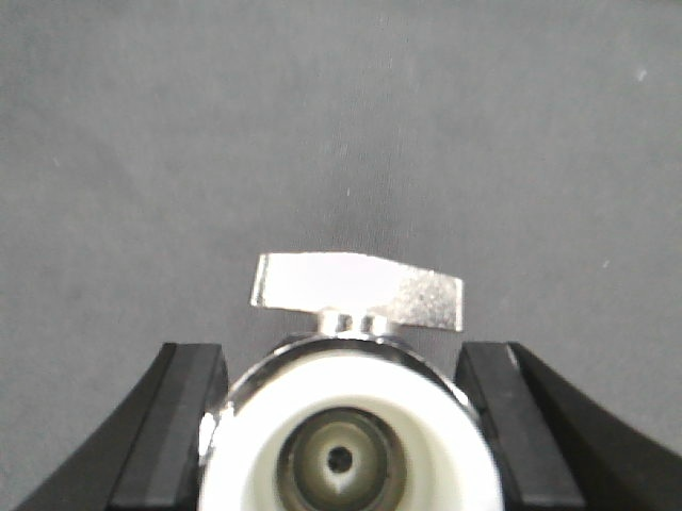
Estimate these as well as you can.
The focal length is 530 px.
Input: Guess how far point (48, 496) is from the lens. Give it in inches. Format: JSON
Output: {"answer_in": 2.7}
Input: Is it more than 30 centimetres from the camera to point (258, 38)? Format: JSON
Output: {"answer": true}
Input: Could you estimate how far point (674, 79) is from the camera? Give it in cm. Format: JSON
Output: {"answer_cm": 59.6}
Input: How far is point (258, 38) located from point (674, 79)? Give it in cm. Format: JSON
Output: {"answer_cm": 46.6}
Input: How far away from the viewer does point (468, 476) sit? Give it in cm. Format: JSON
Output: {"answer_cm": 8.7}
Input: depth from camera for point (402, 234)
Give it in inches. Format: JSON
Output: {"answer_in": 18.7}
